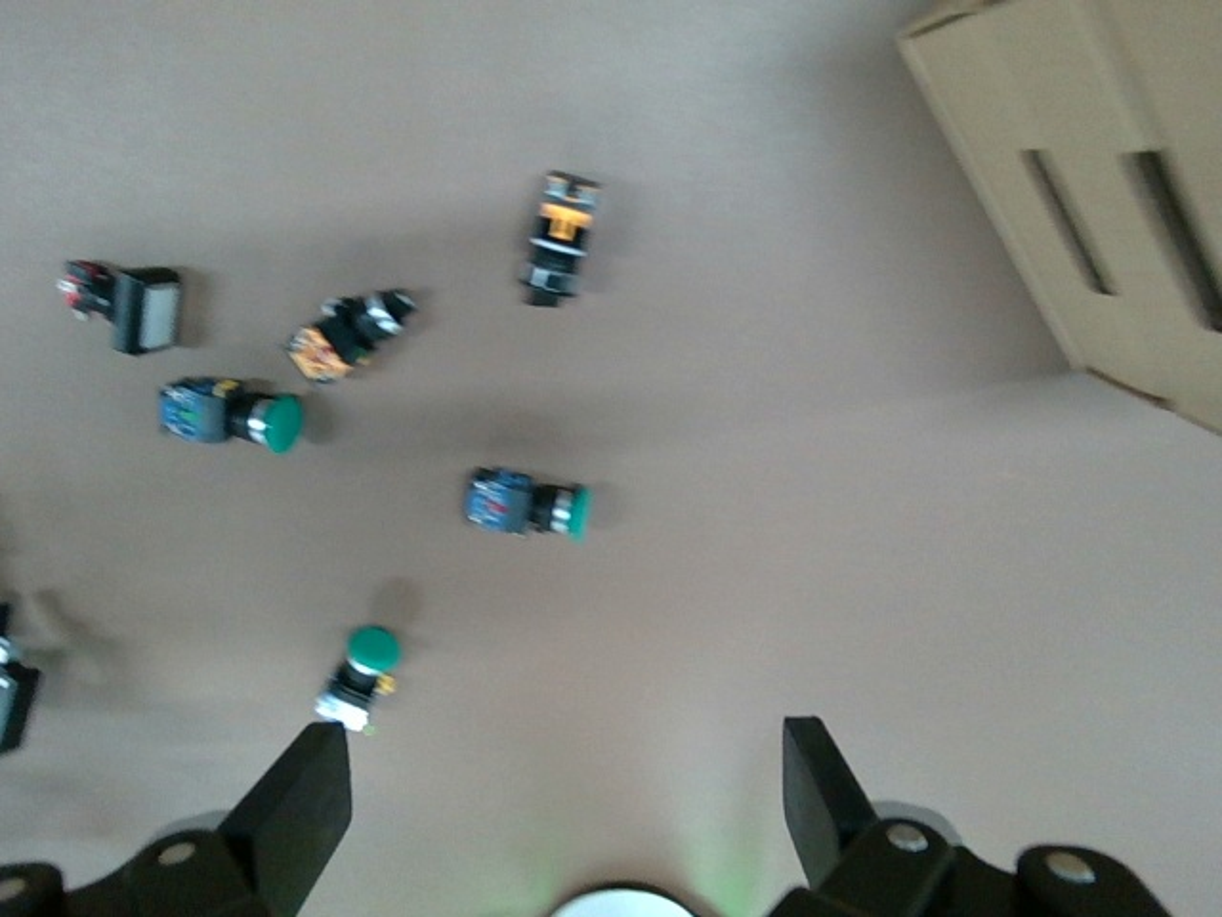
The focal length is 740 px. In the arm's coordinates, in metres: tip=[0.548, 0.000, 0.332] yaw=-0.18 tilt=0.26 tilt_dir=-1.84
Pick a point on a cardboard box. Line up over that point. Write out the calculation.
Cardboard box: at (1075, 106)
Spot straight below the gripper: (605, 362)
Gap right in the image ≈ 0.198 m
Gap up in the image ≈ 0.140 m
Image right, in the arm's axes = (cos(yaw), sin(yaw)) = (cos(-0.18), sin(-0.18)) = (0.984, -0.179)
Image up, in the arm's axes = (-sin(yaw), cos(yaw)) = (0.179, 0.984)
Move = gap right × image right + gap up × image up = 0.198 × (0.984, -0.179) + 0.140 × (0.179, 0.984) = (0.220, 0.102) m
New position = tip + move = (0.548, 0.000) + (0.220, 0.102) = (0.768, 0.102) m
Length of the move = √(0.220² + 0.102²) = 0.242 m
Lined up before the move (within 0.02 m)? 0.242 ≥ 0.02, so no
